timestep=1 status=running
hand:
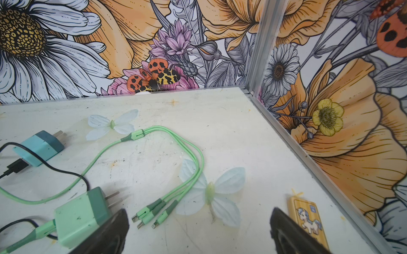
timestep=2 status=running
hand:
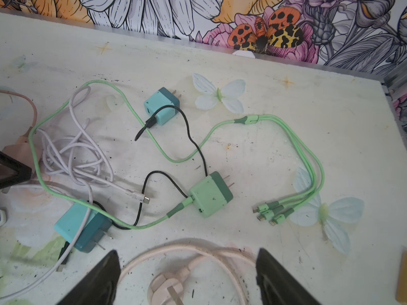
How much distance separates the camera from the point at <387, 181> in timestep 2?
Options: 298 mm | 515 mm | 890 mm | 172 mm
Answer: 298 mm
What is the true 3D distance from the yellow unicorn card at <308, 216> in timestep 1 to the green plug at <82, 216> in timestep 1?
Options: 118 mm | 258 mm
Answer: 258 mm
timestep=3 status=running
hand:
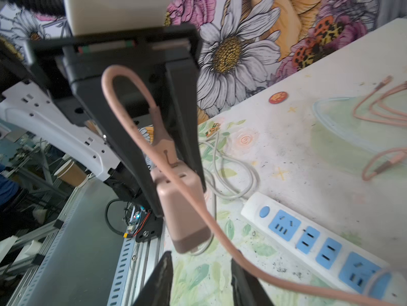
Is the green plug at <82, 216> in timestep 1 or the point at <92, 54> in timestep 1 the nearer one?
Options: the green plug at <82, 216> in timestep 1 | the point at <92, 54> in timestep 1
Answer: the green plug at <82, 216> in timestep 1
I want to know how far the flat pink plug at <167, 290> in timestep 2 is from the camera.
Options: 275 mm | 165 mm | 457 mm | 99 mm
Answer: 165 mm
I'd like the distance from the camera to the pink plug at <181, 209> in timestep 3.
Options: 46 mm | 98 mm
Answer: 98 mm
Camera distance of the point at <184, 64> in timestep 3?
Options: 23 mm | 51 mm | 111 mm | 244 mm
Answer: 111 mm
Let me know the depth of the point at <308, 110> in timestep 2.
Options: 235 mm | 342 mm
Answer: 342 mm
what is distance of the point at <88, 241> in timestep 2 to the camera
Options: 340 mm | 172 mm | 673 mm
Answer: 172 mm
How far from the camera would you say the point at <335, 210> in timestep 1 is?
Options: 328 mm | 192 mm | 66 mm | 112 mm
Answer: 192 mm
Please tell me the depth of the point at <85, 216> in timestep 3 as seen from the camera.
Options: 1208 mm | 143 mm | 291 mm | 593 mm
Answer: 593 mm
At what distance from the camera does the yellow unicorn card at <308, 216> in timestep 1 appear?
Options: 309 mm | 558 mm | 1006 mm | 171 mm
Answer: 171 mm
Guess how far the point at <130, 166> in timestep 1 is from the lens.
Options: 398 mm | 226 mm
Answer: 226 mm
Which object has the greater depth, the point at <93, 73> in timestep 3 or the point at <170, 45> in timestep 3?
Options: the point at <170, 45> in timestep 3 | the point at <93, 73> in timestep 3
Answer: the point at <170, 45> in timestep 3
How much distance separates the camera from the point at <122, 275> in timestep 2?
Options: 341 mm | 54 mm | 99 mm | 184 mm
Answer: 184 mm
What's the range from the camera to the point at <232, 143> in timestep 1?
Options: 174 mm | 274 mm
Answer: 274 mm
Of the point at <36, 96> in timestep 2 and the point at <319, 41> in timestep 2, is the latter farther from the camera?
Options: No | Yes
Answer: Yes
